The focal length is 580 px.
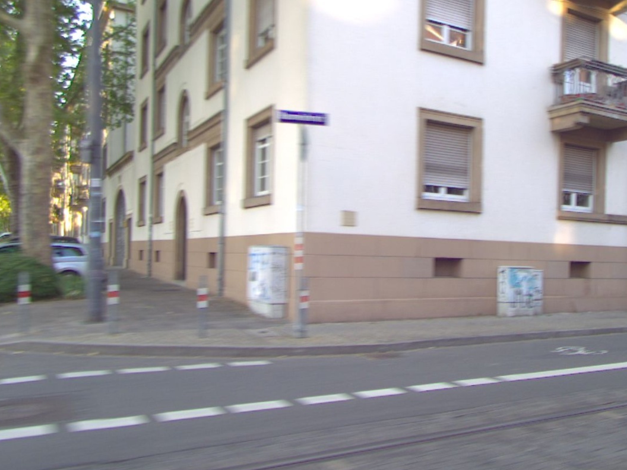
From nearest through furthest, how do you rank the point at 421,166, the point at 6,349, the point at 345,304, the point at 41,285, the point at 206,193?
the point at 6,349, the point at 345,304, the point at 421,166, the point at 41,285, the point at 206,193

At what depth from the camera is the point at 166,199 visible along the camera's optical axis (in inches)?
835

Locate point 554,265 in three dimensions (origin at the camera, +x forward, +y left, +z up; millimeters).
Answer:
(13979, -5951, -720)

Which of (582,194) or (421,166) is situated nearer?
(421,166)

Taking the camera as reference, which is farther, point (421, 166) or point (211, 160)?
point (211, 160)

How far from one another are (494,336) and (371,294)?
254cm

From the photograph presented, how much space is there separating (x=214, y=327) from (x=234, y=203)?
5141mm

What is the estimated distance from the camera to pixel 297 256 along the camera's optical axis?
9569mm

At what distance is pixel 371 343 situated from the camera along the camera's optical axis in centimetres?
928

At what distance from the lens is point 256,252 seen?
11.9 meters

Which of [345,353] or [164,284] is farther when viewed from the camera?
[164,284]

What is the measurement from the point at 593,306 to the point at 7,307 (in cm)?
1310

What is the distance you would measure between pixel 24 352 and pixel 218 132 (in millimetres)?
8872

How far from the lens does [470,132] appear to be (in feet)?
42.2

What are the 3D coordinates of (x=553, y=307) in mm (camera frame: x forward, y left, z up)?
(13582, -5765, -1672)

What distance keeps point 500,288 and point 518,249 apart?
1.17 meters

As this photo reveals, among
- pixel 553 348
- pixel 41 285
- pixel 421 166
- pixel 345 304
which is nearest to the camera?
pixel 553 348

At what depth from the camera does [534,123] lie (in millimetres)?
13741

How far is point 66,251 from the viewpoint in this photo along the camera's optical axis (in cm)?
1700

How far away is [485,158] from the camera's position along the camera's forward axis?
1300 cm

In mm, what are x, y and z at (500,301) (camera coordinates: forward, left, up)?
(12960, -4250, -1458)

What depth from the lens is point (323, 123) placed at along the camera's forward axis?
11210mm

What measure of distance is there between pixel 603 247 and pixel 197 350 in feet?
37.0
